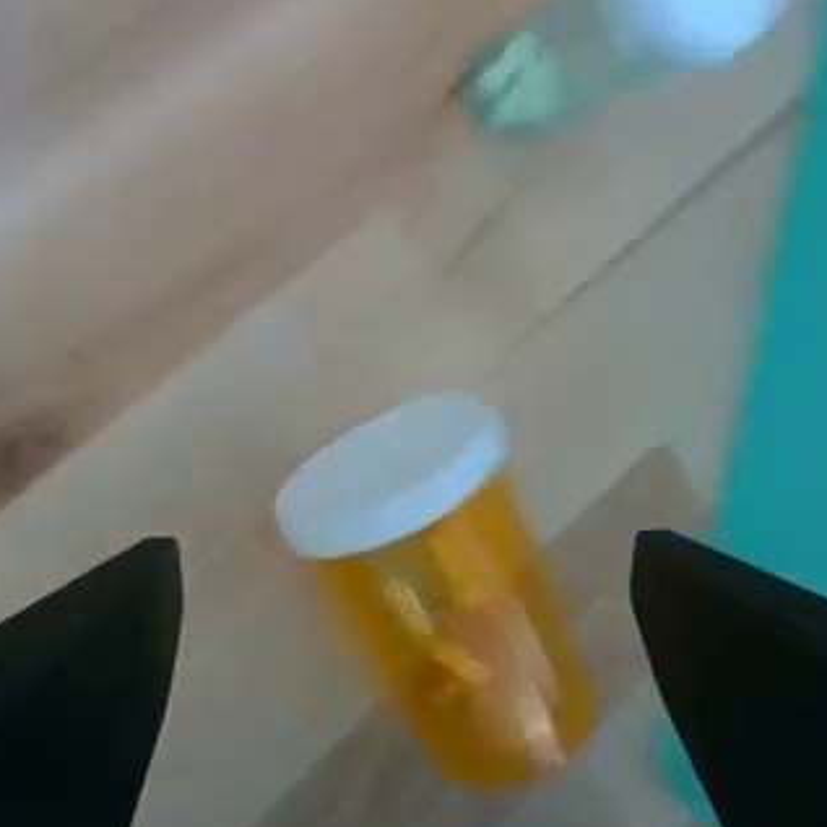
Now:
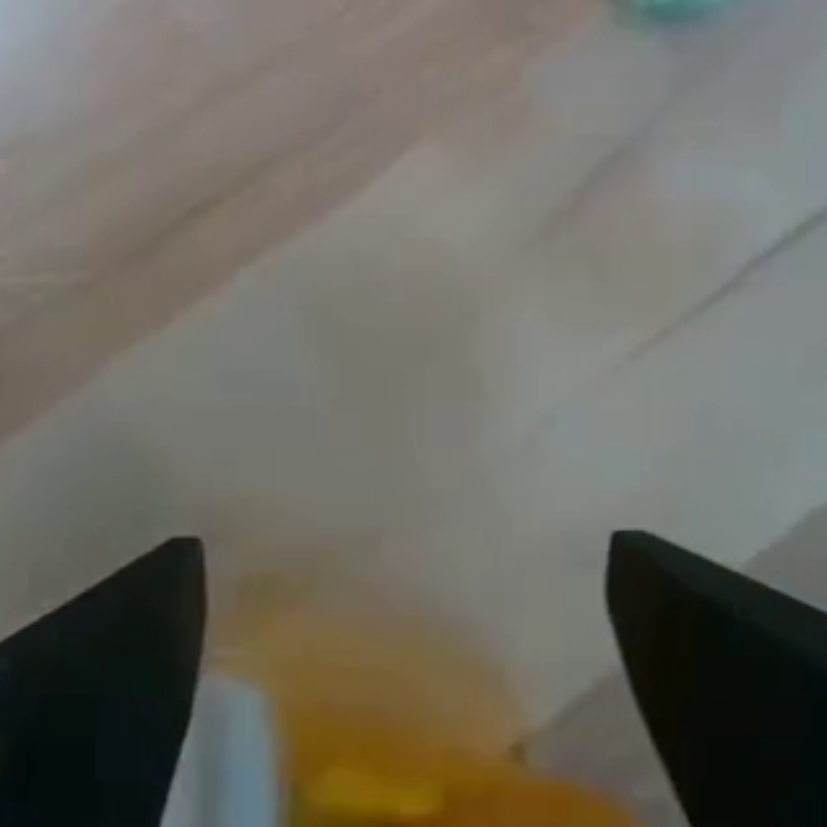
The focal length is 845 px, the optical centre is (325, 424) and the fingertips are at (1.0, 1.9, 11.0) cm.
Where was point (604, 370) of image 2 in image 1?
[496, 357]
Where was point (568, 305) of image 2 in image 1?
[468, 315]
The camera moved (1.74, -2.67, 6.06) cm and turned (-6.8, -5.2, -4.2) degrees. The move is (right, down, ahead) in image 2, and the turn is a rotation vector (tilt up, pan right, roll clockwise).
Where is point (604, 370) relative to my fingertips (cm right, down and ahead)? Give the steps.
Match in image 1: (496, 357)
Lens distortion: small
Corrected for the turn = (496, 357) rotated by (6.8, 5.2, 4.2) degrees = (589, 268)
Parallax in y = 268 - 370 = -102 px
Pixels from centre = 268 - 424 = -156 px
Depth = (focal length × move down - pixels from centre × move ahead) / parallax = (845 × (-2.67) - (-156) × 6.06) / (-102) = (-2256.15 - (-945.36)) / (-102) = -1310.79 / (-102) = 12.9 cm
Right of the camera = (x - centre x) × depth / focal length = (604 - 325) × 12.9 / 845 = 4.3 cm
Down from the camera = (y - centre y) × depth / focal length = (370 - 424) × 12.9 / 845 = -0.8 cm
From the fingertips = (right, down, depth) - fingertips = (4.3, -0.8, 12.9) - (1.0, 1.9, 11.0) = (3.3, -2.7, 1.9) cm
Would closing now pinch that exact spot? no
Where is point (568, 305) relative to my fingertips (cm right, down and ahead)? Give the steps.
Match in image 1: (468, 315)
Lens distortion: small
Corrected for the turn = (468, 315) rotated by (6.8, 5.2, 4.2) degrees = (564, 222)
Parallax in y = 222 - 305 = -83 px
Pixels from centre = 222 - 424 = -202 px
Depth = (focal length × move down - pixels from centre × move ahead) / parallax = (845 × (-2.67) - (-202) × 6.06) / (-83) = (-2256.15 - (-1224.12)) / (-83) = -1032.03 / (-83) = 12.4 cm
Right of the camera = (x - centre x) × depth / focal length = (568 - 325) × 12.4 / 845 = 3.6 cm
Down from the camera = (y - centre y) × depth / focal length = (305 - 424) × 12.4 / 845 = -1.7 cm
From the fingertips = (right, down, depth) - fingertips = (3.6, -1.7, 12.4) - (1.0, 1.9, 11.0) = (2.6, -3.6, 1.4) cm
Would closing now pinch that exact spot? no
